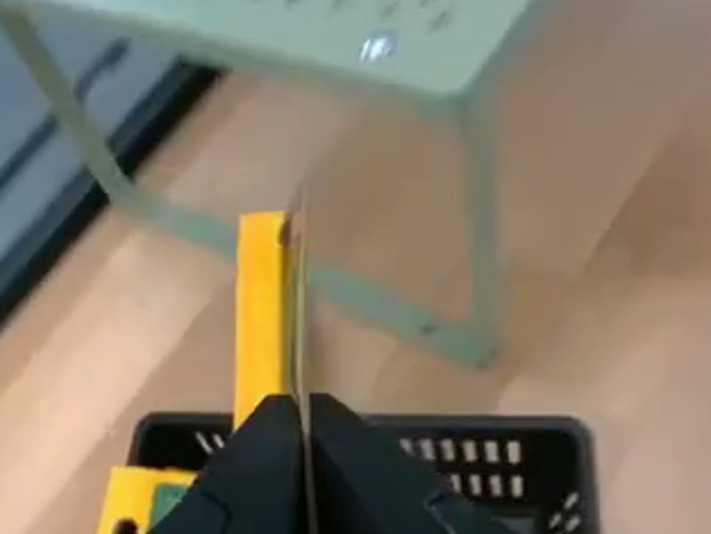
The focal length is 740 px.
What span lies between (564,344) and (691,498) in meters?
0.07

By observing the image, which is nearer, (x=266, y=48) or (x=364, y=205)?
(x=266, y=48)

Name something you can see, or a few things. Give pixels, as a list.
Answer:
- yellow packet (266,316)

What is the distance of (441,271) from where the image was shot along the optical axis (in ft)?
1.11

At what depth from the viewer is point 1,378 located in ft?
1.16

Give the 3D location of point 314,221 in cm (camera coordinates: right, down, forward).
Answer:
(-2.2, -2.2, 36.9)

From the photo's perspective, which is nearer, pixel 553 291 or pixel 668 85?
pixel 553 291

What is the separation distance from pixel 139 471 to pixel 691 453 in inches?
7.66

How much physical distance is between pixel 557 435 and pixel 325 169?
197 mm

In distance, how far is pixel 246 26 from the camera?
0.717 feet

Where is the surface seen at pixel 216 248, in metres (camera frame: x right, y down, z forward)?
(-0.072, -0.009, 0.372)

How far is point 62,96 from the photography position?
0.34 metres

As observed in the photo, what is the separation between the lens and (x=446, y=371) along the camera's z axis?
31.2cm

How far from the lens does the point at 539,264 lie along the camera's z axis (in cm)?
33.1

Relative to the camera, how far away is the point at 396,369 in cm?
31.6

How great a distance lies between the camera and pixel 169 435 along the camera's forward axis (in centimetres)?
26.4

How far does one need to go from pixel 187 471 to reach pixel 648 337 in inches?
7.25

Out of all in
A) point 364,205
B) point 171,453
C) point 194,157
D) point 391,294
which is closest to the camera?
point 171,453
